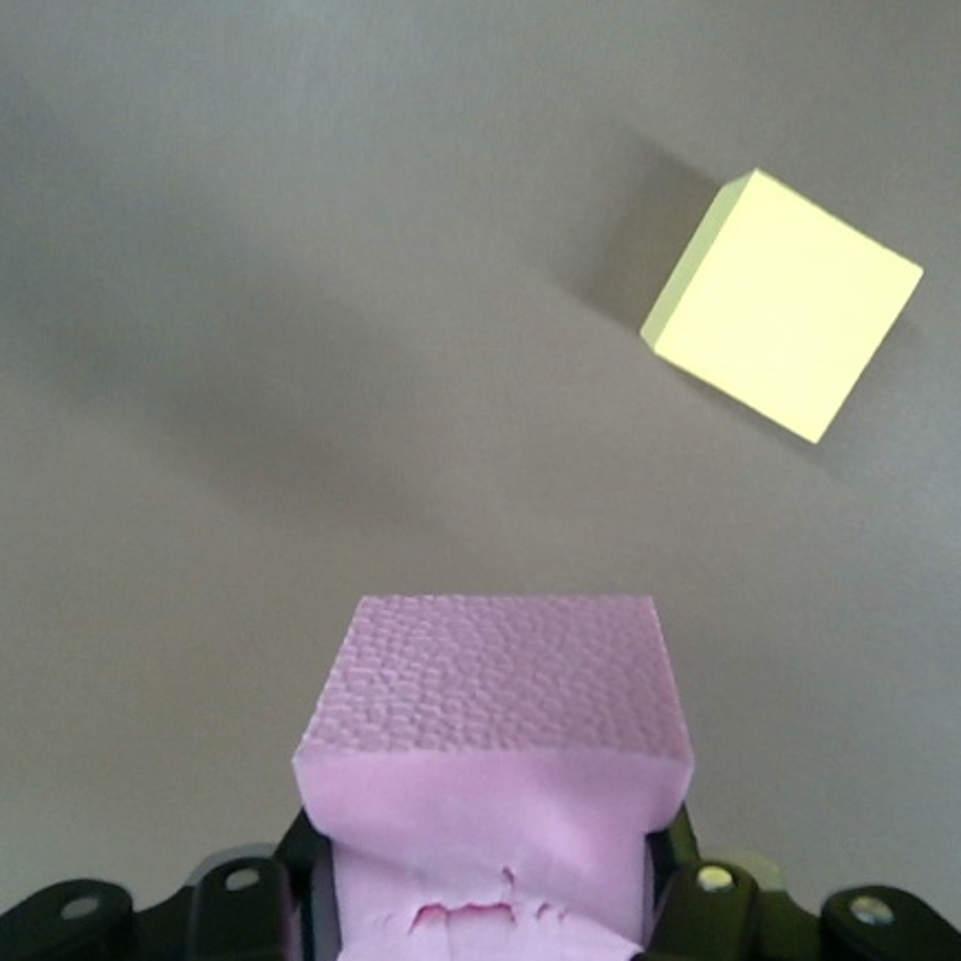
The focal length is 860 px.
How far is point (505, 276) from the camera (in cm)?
31.9
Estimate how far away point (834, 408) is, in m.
0.27
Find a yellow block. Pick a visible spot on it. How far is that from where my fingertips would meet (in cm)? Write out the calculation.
Where the fingertips would meet: pixel (499, 837), depth: about 16.4 cm
Yellow block: pixel (779, 305), depth: about 25.9 cm
Ahead = object depth - fingertip depth = 25.9 - 16.4 = 9.5 cm
Right of the fingertips: about 7.9 cm
Down from the fingertips: about -12.6 cm
Distance = sqrt(ahead^2 + right^2 + down^2) = sqrt(9.5^2 + 7.9^2 + (-12.6)^2) = 17.6 cm
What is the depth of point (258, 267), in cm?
32.1
